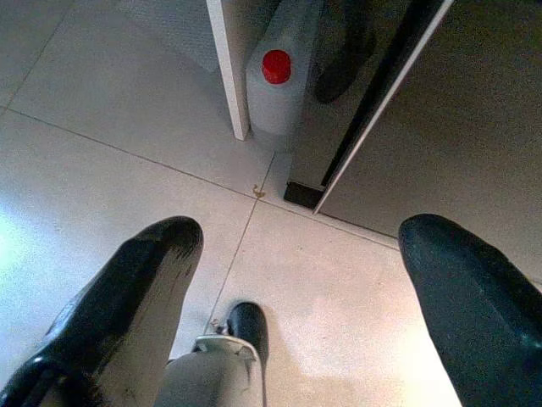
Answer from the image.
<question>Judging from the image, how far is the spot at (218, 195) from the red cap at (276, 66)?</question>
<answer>29 cm.</answer>
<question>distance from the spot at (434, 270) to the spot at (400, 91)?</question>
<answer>18 cm.</answer>
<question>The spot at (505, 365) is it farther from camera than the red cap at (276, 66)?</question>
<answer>No.</answer>
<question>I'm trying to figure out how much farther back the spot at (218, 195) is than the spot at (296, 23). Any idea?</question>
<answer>20 cm.</answer>
